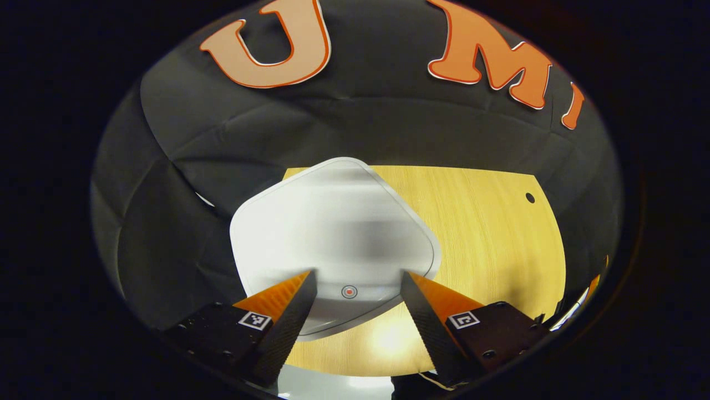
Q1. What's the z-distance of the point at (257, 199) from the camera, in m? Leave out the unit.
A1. 0.230

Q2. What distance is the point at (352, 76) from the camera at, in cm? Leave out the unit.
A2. 28.9

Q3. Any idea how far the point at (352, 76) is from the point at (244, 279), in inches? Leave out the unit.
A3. 17.6

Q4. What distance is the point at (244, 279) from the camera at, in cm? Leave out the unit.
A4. 16.4

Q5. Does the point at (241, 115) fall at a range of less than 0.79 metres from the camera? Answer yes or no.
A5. Yes.

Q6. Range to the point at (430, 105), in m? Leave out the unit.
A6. 0.341

